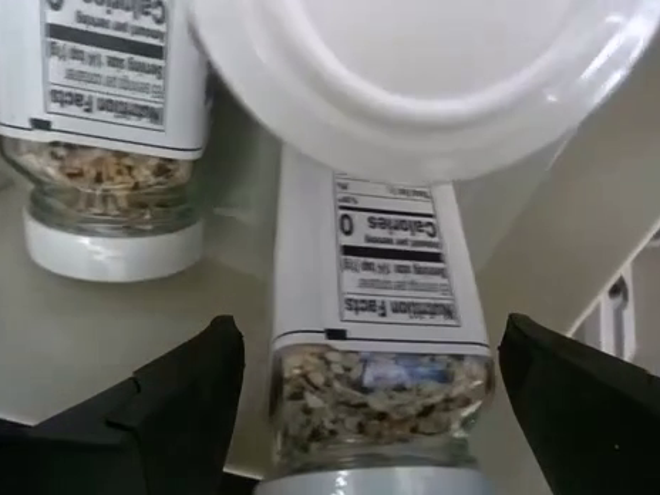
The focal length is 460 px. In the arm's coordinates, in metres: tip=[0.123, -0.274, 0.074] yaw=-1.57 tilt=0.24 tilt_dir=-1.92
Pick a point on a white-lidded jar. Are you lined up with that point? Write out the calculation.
White-lidded jar: at (383, 313)
Spot straight below the gripper: (370, 341)
Offset right in the picture ≈ -0.004 m
Offset up in the picture ≈ 0.019 m
Picture right, in the arm's axes = (cos(yaw), sin(yaw)) = (cos(-1.57), sin(-1.57)) = (0.001, -1.000)
Picture up, in the arm's axes = (-sin(yaw), cos(yaw)) = (1.000, 0.001)
Move = offset right · picture right + offset up · picture up = -0.004 · (0.001, -1.000) + 0.019 · (1.000, 0.001) = (0.019, 0.004) m
Goal = tip + move = (0.123, -0.274) + (0.019, 0.004) = (0.142, -0.270) m
Distance to move = √(0.019² + 0.004²) = 0.019 m
Lined up (within 0.02 m)? 0.019 < 0.02, so yes
